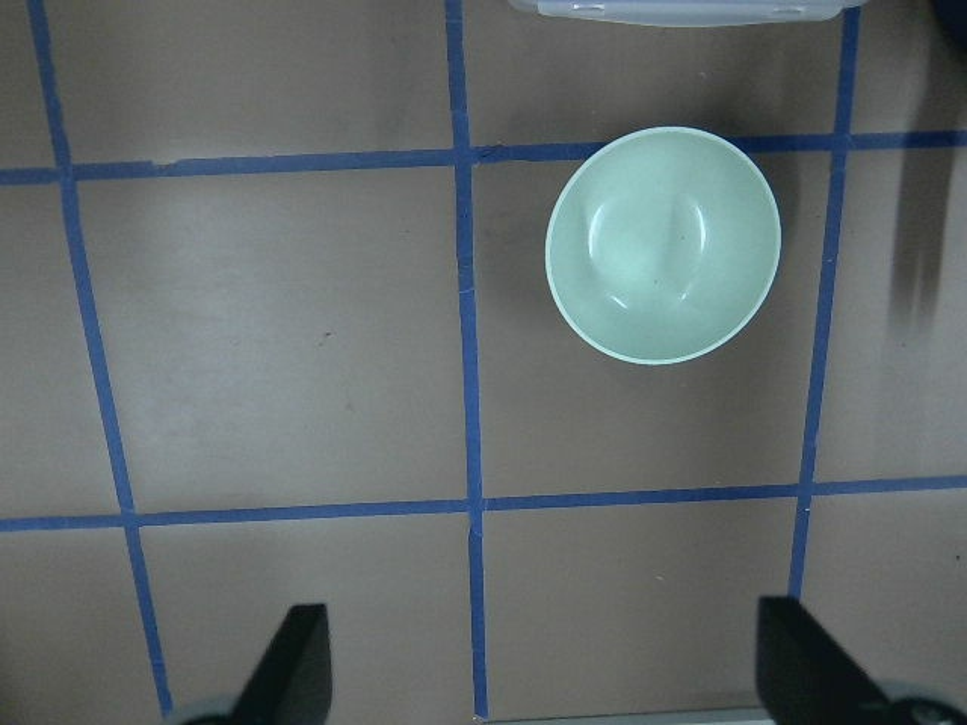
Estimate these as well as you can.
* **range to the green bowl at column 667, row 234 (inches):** 18
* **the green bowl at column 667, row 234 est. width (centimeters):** 13
